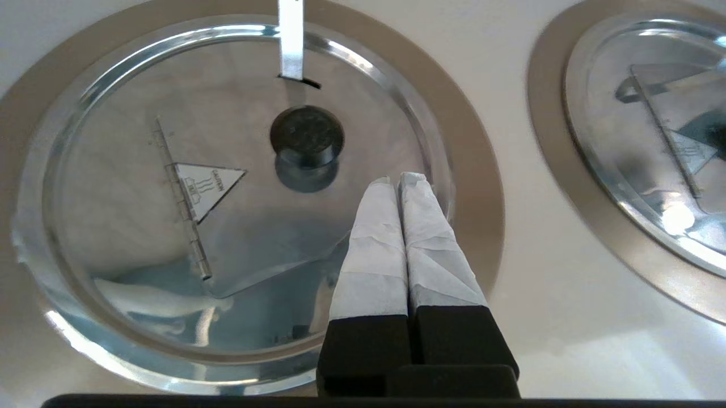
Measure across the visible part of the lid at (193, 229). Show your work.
True size ≈ 24.8 cm
Opposite edges: (100, 344), (349, 39)
Size in the image = √((349 − 100)² + (344 − 39)²) = 394 px
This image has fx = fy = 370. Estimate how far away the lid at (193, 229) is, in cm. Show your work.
Depth = focal length × true size / size in the image = 370 × 24.8 / 394 = 23.3 cm
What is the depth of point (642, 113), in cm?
28.6
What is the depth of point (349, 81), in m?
0.272
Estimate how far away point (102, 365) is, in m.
0.177
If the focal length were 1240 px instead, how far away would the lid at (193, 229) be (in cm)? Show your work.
Depth = focal length × true size / size in the image = 1240 × 24.8 / 394 = 78.1 cm
